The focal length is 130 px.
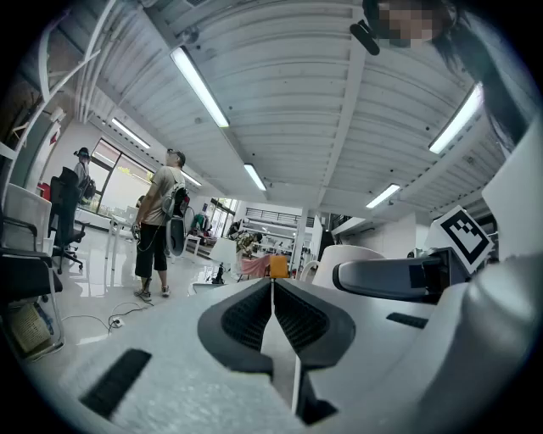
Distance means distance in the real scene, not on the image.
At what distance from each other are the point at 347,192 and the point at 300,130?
2373mm

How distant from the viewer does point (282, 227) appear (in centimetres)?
436.3

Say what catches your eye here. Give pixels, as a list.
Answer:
- cup [344,258]

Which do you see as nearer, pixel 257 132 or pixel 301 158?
pixel 257 132

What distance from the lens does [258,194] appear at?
4.961m

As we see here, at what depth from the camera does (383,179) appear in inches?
91.01

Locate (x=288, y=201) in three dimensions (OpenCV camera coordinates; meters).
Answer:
(0.677, -0.546, 4.774)

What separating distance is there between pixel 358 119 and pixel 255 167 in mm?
2484

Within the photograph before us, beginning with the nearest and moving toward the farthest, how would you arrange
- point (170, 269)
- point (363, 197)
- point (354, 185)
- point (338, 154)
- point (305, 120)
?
1. point (305, 120)
2. point (338, 154)
3. point (170, 269)
4. point (354, 185)
5. point (363, 197)

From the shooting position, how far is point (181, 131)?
7.079ft

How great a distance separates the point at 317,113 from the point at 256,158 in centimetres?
168.0

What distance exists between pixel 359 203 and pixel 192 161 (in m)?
5.487

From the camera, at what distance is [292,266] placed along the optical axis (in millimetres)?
3993

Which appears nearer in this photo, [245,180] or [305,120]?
[305,120]

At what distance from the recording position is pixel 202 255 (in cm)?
426.5

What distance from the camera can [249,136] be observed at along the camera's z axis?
7.199 ft

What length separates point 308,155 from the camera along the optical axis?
7.835 feet

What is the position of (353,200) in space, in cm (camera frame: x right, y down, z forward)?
(263.3, -48.9, 366.8)
